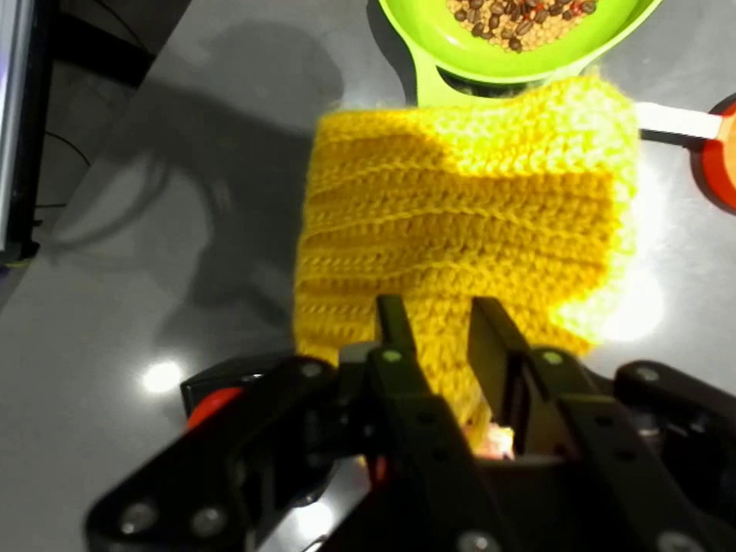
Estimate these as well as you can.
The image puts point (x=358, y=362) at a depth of 13.5 cm.
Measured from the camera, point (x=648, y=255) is 42.4 cm away.
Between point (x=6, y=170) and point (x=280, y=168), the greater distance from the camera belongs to point (x=6, y=170).
